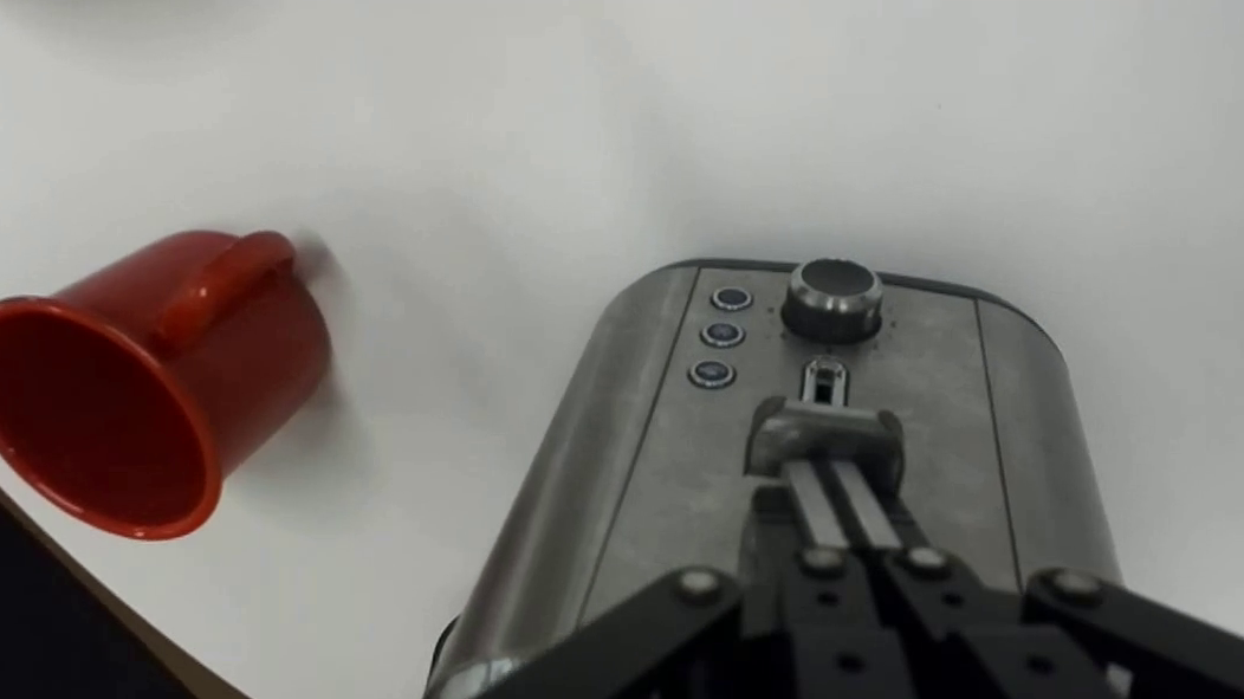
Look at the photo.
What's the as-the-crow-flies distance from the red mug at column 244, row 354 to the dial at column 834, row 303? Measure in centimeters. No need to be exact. 20 centimeters
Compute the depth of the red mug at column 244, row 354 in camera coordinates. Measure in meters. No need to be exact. 0.30 meters
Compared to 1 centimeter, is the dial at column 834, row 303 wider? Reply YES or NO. YES
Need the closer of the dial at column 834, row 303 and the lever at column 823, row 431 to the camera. the lever
